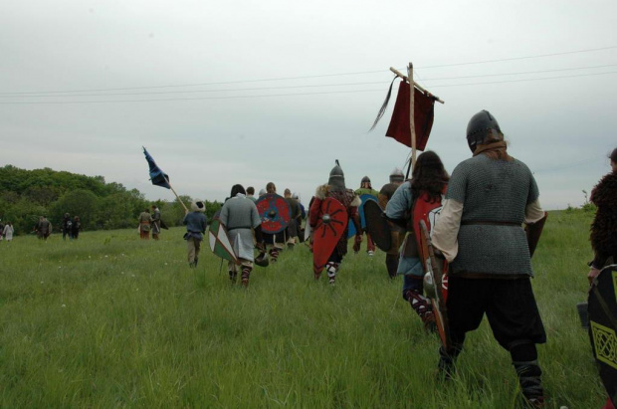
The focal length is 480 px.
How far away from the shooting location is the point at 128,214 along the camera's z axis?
68.3 meters

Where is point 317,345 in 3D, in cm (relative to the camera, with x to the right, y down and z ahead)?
(7, 102, 345)

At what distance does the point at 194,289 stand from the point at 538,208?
4.63m

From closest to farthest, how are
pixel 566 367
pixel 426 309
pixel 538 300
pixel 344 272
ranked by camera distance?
1. pixel 566 367
2. pixel 426 309
3. pixel 538 300
4. pixel 344 272

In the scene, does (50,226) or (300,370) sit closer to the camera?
(300,370)

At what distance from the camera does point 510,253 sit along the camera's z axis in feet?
8.14

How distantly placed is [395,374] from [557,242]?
8.93 metres

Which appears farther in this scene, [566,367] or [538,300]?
[538,300]

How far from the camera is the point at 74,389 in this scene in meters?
2.84

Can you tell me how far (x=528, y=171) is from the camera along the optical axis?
8.60 ft

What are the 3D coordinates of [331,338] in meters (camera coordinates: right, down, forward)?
(0.18, 1.06, 3.78)

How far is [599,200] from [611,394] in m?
1.75

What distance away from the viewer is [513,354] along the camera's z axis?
2453 millimetres

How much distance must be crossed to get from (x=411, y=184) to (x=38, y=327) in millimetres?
3592

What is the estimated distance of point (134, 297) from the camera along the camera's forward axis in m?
5.53

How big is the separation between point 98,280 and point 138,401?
5.66 meters

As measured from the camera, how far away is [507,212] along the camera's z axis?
2529 millimetres

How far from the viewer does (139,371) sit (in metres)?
3.13

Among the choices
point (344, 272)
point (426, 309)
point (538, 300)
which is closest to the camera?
point (426, 309)

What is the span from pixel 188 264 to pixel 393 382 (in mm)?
7507

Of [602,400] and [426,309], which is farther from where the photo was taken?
[426,309]

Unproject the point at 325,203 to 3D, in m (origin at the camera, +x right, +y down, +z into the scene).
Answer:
(0.23, -0.01, 6.29)

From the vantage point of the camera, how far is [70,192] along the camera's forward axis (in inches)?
2586
